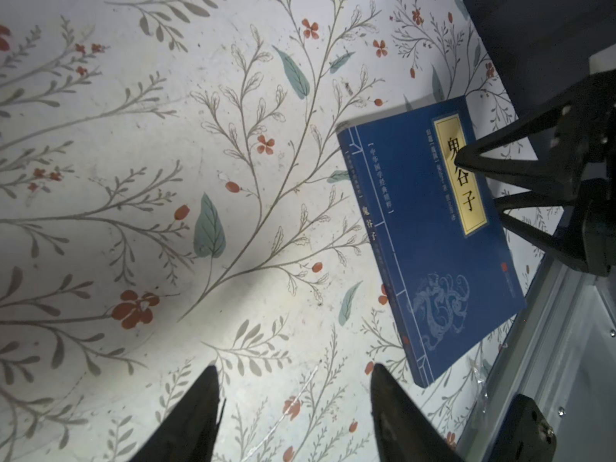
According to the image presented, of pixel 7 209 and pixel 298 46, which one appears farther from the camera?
pixel 298 46

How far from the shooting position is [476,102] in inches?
10.25

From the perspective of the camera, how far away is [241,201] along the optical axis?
149 mm

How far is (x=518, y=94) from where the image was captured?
29.6cm

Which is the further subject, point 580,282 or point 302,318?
point 580,282

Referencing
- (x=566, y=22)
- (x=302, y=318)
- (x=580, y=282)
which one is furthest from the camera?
(x=580, y=282)

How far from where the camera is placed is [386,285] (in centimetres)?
19.0

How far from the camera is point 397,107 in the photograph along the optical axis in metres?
0.212

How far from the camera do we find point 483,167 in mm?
185

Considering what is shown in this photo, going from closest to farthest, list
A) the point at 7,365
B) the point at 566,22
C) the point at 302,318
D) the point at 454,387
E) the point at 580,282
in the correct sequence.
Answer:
the point at 7,365 < the point at 302,318 < the point at 454,387 < the point at 566,22 < the point at 580,282

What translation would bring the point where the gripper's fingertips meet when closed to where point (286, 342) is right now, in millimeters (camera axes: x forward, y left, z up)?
(61, 7, -12)

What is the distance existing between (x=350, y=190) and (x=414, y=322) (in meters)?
0.101

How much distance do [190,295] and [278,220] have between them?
0.063 meters

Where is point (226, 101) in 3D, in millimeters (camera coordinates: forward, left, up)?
(148, 48, 71)

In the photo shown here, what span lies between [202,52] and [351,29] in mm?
115

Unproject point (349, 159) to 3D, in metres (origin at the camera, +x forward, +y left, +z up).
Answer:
(0.179, -0.028, 0.046)

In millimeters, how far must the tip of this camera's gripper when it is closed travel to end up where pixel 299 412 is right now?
82

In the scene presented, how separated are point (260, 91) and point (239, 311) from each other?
0.125m

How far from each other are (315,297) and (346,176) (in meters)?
0.081

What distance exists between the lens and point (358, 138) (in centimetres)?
18.0

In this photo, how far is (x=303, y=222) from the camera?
0.545 ft

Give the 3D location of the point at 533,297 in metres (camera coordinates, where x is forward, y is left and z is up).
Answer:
(0.285, -0.234, -0.065)

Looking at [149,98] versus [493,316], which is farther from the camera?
[493,316]

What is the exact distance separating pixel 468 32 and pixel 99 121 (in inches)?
12.65

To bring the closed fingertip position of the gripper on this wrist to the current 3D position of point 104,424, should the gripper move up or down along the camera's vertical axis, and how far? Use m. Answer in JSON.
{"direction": "down", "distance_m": 0.033}

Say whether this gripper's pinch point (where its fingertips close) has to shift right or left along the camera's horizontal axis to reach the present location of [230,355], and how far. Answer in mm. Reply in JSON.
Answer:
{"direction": "left", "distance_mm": 37}

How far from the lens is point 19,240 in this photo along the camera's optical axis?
103 millimetres
